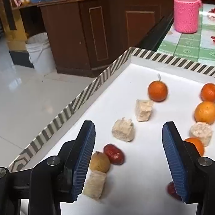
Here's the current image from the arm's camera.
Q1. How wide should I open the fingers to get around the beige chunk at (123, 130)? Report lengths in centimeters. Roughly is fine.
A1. 3 centimeters

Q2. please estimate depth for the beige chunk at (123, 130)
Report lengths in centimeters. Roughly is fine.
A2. 21 centimeters

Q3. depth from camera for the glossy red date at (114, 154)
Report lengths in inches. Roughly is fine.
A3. 8 inches

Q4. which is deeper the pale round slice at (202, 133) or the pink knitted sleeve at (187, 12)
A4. the pink knitted sleeve

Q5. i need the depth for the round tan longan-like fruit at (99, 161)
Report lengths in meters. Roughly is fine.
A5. 0.18 meters

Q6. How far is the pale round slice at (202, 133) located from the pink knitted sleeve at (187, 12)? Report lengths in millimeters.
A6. 391 millimeters

